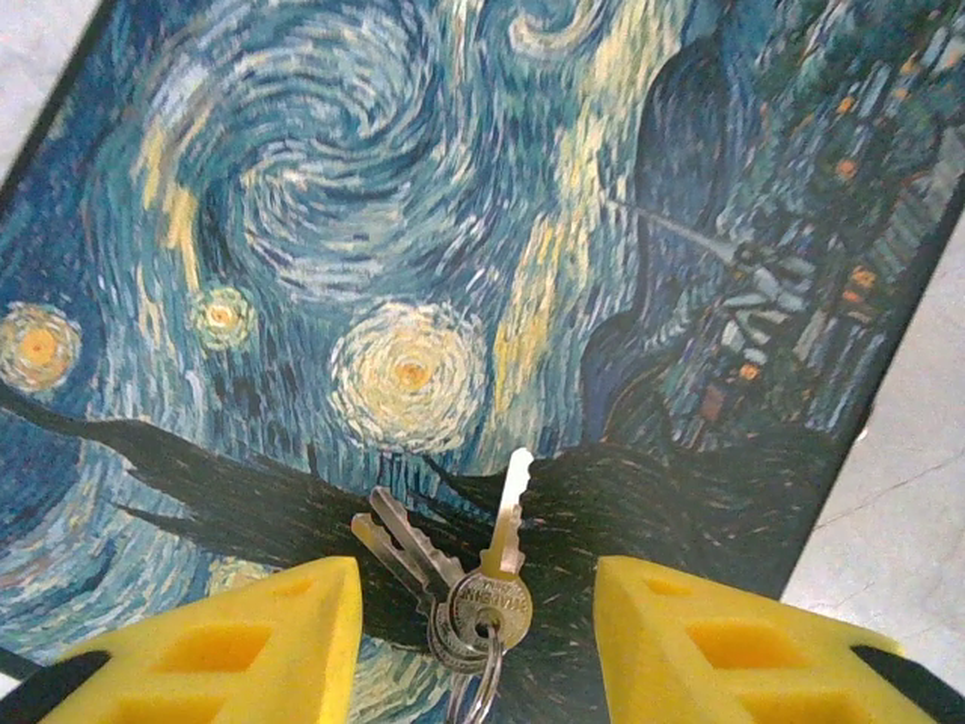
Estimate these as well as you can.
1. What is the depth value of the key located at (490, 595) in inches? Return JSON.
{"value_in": 4.5}
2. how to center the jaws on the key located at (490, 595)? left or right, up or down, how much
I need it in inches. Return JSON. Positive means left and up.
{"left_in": -0.1, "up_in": -0.7}
